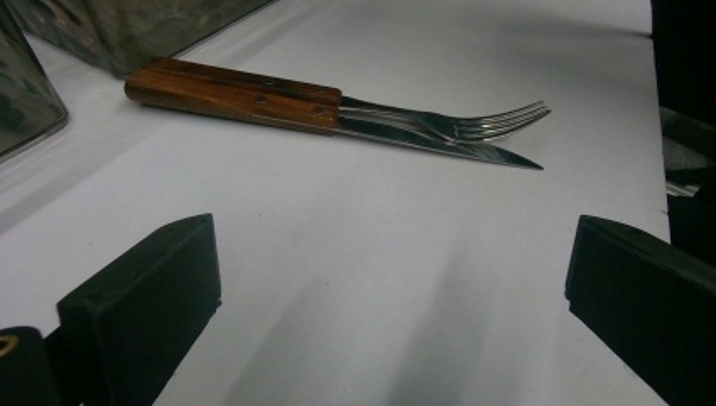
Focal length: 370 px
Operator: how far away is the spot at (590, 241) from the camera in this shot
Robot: 77 mm.
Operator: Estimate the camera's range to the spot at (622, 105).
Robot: 239 mm.
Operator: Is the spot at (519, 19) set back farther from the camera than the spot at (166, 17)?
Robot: Yes.
